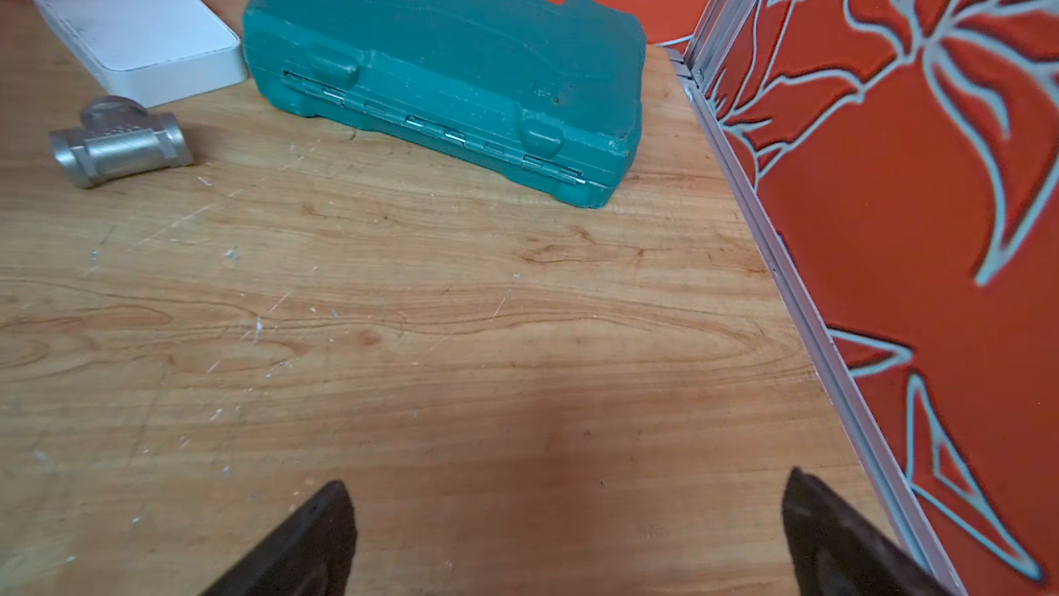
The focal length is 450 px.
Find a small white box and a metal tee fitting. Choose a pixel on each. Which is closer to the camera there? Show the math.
Small white box: at (149, 40), depth ~ 25.6 cm
Metal tee fitting: at (127, 139), depth ~ 21.3 cm
Compare the depths: 21.3 < 25.6
Closer: metal tee fitting
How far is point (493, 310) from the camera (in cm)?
24.1
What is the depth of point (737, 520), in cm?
21.0
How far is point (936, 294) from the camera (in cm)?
28.6
